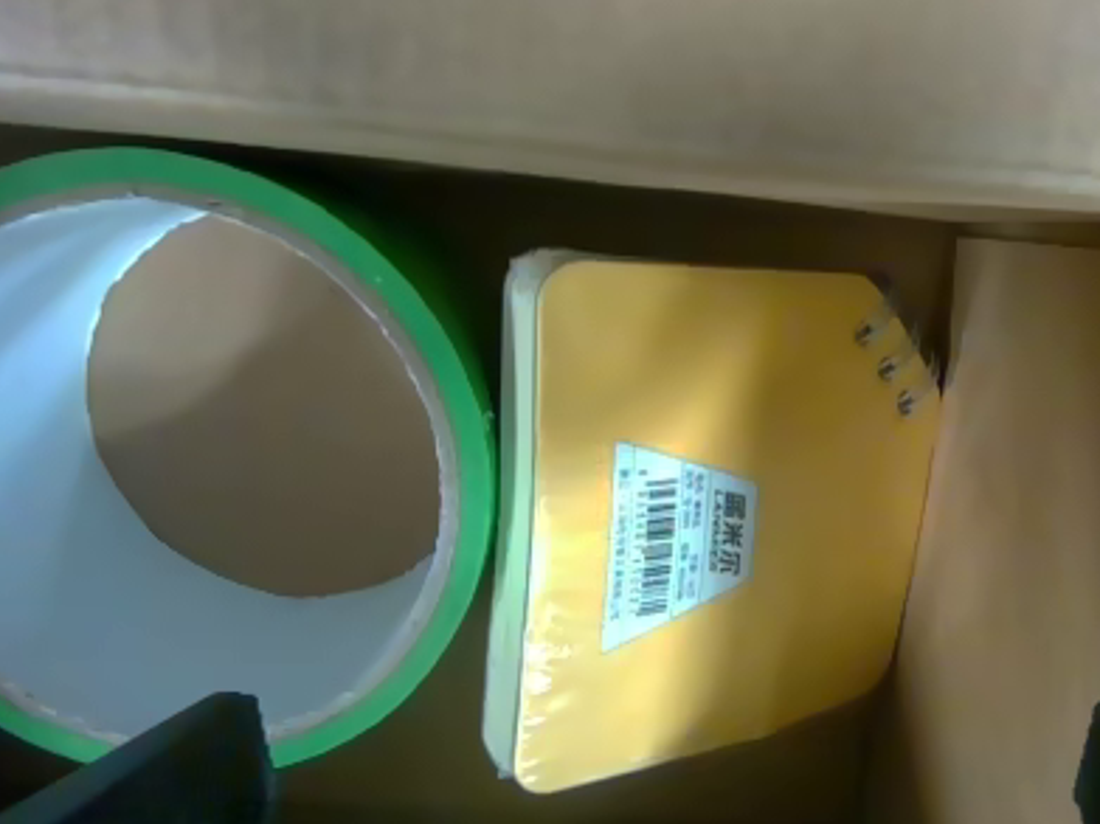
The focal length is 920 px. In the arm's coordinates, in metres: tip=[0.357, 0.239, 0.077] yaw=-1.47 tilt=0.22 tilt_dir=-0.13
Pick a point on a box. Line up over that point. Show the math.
Box: at (1033, 80)
Going straight down, the gripper lands at: (663, 557)
Error right in the picture: about 0.027 m
Error up in the picture: about 0.064 m
Picture right, in the arm's axes = (cos(yaw), sin(yaw)) = (cos(-1.47), sin(-1.47)) = (0.101, -0.995)
Picture up, in the arm's axes = (-sin(yaw), cos(yaw)) = (0.995, 0.101)
Move = error right * picture right + error up * picture up = 0.027 * (0.101, -0.995) + 0.064 * (0.995, 0.101) = (0.066, -0.020) m
New position = tip + move = (0.357, 0.239) + (0.066, -0.020) = (0.423, 0.219) m
Length of the move = sqrt(0.066^2 + (-0.020)^2) = 0.069 m
Lined up before moving (within 0.02 m)? 0.069 >= 0.02, so no
